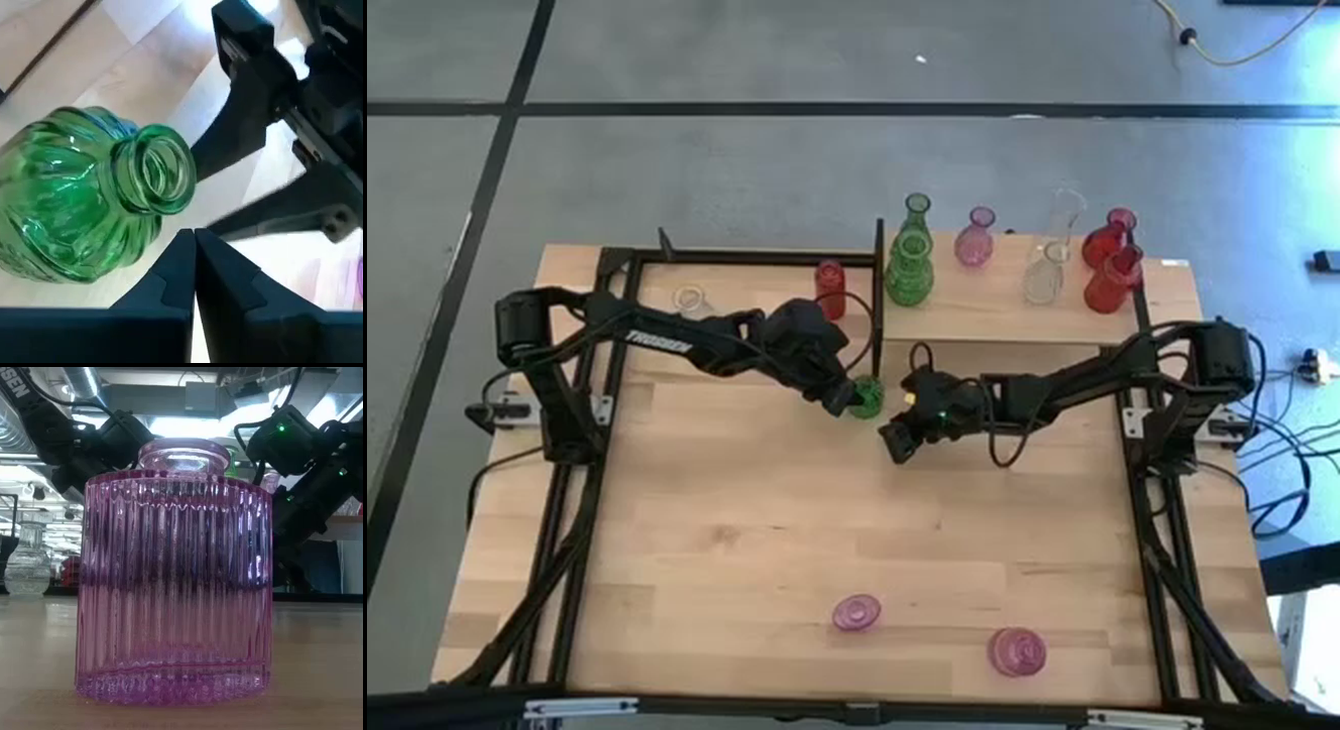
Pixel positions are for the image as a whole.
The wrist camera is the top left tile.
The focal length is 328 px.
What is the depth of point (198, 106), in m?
0.240
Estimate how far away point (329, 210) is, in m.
0.140
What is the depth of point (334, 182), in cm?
13.9
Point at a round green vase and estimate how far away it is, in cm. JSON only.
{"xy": [74, 197], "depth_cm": 10.8}
